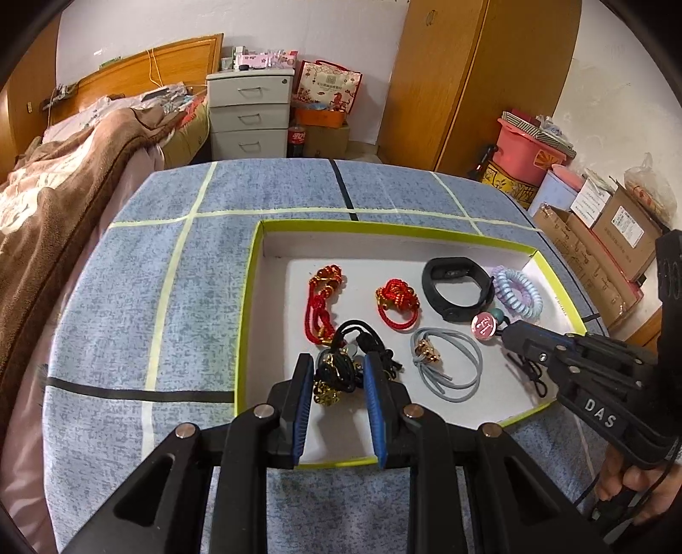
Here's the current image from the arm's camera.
Operator: depth of pixel (269, 235)
Give it in inches.
Robot: 7.1in.
Operator: How far does pixel (230, 243) lie from the point of view of this shot, in inches?
Robot: 7.8in.
Operator: Which is farther out, pixel (225, 483) or pixel (319, 399)?
Robot: Pixel (319, 399).
Operator: Which is nearer to us in this shot, pixel (353, 86) or pixel (545, 186)?
Robot: Pixel (545, 186).
